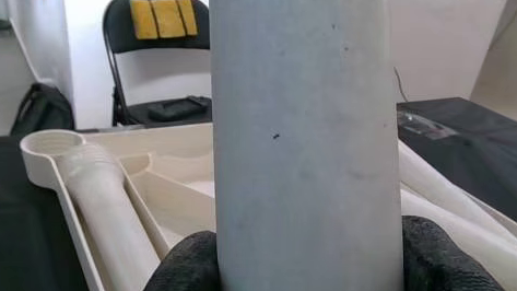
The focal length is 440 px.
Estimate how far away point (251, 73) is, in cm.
7.6
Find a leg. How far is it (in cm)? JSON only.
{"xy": [302, 198], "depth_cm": 7.2}
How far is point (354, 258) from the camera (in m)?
0.072
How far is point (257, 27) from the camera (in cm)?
7.4
